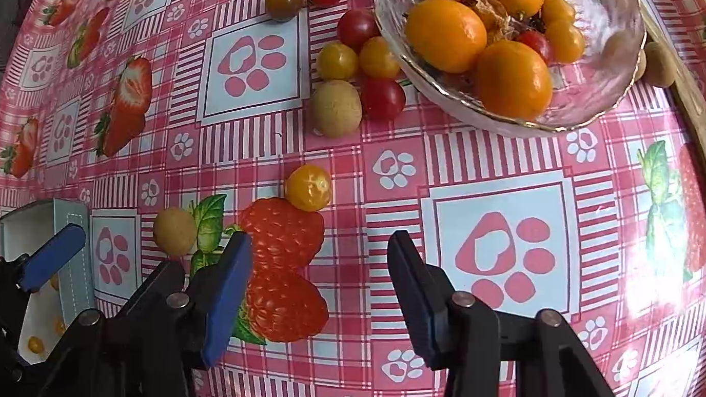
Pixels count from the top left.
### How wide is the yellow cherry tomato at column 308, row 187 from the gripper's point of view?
2.1 centimetres.

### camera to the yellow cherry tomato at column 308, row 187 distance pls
13.7 centimetres.

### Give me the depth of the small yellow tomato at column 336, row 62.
14.5 centimetres.

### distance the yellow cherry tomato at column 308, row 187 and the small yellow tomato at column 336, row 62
6.0 centimetres.

